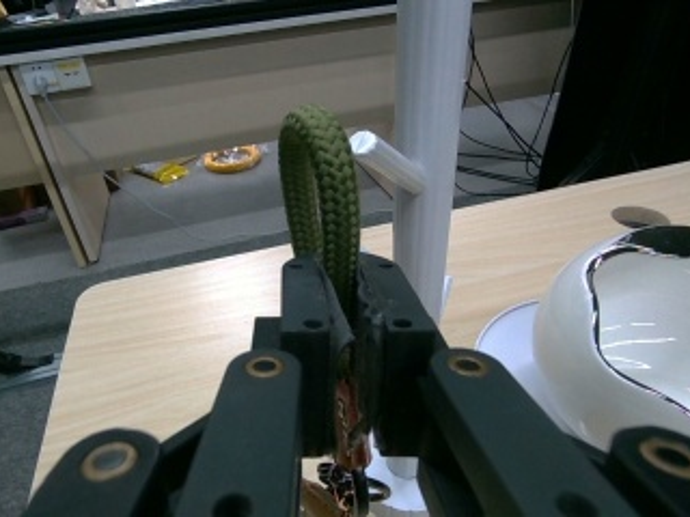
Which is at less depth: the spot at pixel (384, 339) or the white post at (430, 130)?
the spot at pixel (384, 339)

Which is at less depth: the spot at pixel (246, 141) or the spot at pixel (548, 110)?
the spot at pixel (246, 141)

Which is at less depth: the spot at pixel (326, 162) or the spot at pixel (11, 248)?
the spot at pixel (326, 162)

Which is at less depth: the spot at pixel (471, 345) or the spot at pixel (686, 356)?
the spot at pixel (686, 356)

